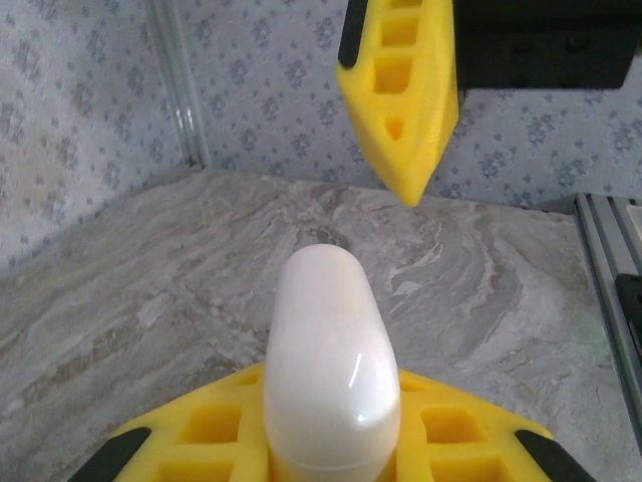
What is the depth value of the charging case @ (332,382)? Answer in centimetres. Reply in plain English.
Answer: From the lens, the charging case @ (332,382) is about 5.4 cm away.
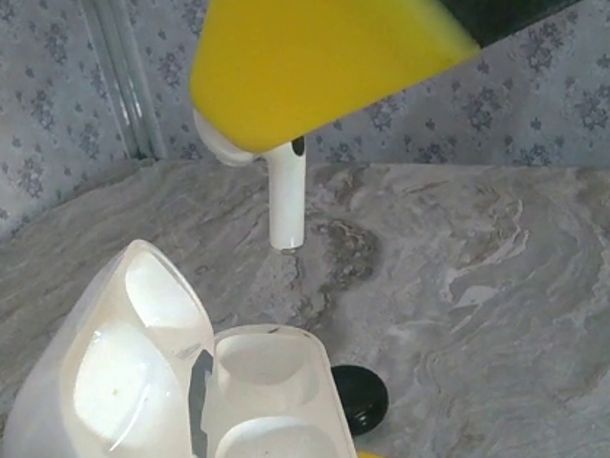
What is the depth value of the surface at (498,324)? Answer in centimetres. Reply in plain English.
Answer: From the lens, the surface at (498,324) is about 40.8 cm away.
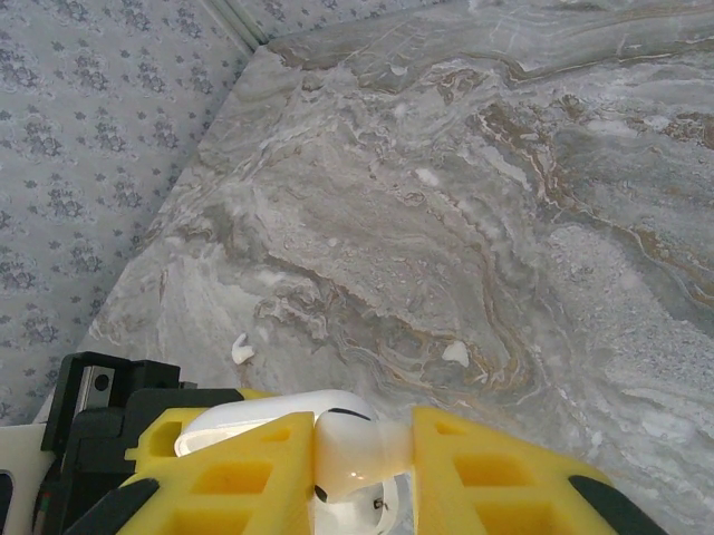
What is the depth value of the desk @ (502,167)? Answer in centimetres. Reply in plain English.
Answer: From the lens, the desk @ (502,167) is about 38.2 cm away.
